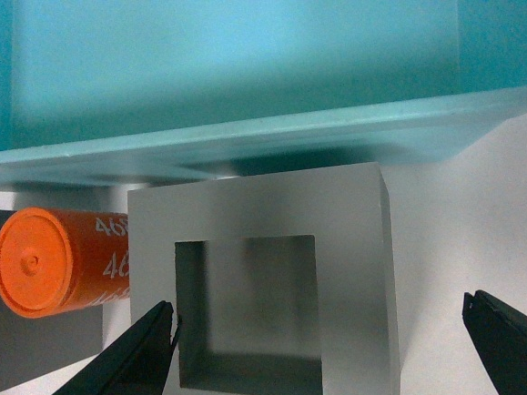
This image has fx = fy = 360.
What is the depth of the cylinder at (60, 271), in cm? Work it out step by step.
True span ≈ 4.4 cm
Edge pixels: (60, 210), (60, 312)
Span in the image = 312 - 210 = 102 px
Depth = focal length * true span / span in the image = 360 * 4.4 / 102 = 15.5 cm
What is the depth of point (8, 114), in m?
0.265
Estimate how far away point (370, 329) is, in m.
0.109
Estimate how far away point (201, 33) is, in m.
0.221
